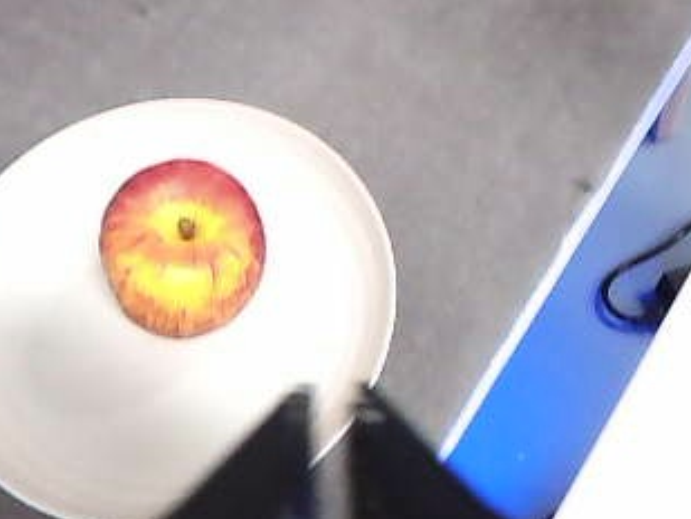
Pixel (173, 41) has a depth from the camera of 21.0 inches.
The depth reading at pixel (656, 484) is 16.5 inches.
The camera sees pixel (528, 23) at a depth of 20.9 inches.
